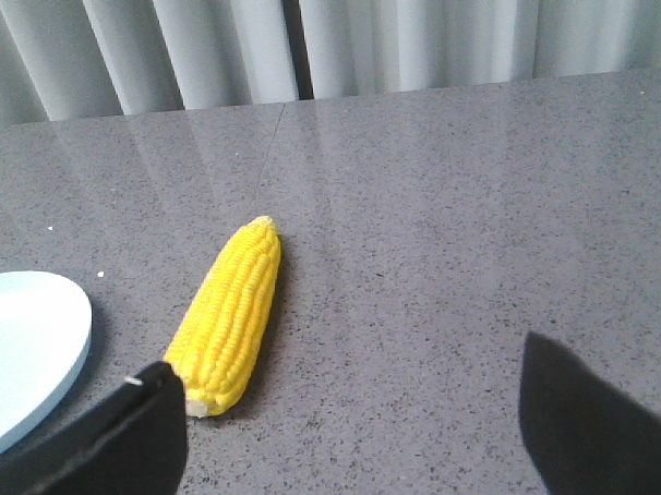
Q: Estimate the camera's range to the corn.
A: ~30.5 cm.
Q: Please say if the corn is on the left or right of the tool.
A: Left.
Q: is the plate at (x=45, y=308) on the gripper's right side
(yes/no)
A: No.
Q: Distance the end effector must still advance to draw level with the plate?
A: ~26.6 cm.
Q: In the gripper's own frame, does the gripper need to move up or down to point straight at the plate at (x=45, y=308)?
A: Down.
